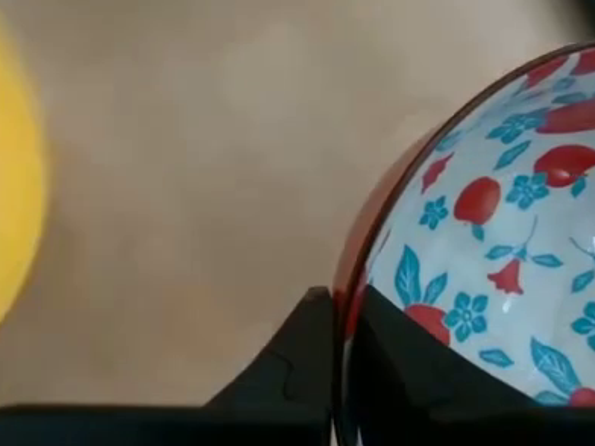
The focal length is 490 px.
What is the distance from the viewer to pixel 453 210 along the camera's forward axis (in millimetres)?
134

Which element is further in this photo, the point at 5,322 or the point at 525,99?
the point at 5,322

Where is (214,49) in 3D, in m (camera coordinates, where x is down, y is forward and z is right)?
(-0.069, 0.195, -0.033)

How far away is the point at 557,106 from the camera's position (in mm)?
128

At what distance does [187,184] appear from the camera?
0.186m

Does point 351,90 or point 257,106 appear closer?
point 257,106

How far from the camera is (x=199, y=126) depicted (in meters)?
0.190

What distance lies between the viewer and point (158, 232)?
7.05 inches

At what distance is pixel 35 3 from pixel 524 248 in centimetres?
17.8

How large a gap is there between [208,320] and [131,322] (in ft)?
0.093

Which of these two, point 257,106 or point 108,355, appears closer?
point 108,355

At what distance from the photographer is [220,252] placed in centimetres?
19.0

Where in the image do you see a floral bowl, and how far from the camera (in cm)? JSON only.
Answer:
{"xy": [565, 234], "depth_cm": 14.6}

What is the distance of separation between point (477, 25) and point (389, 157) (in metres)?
0.100

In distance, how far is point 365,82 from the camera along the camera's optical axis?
0.229 metres

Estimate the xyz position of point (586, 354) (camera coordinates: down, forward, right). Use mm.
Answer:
(39, 147, 85)

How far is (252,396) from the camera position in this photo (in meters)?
0.060

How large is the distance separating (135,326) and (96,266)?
0.025 meters
